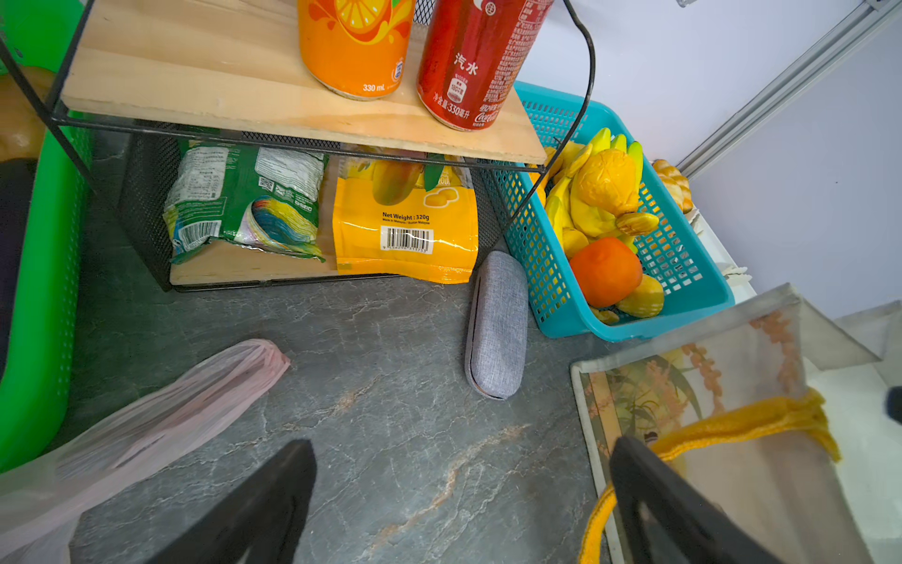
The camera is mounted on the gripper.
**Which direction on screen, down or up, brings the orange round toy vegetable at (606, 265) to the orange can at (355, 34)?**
up

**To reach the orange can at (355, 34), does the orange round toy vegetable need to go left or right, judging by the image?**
left

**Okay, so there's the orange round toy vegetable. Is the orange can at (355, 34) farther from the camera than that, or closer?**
closer

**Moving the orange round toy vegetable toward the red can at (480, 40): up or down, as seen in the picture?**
up

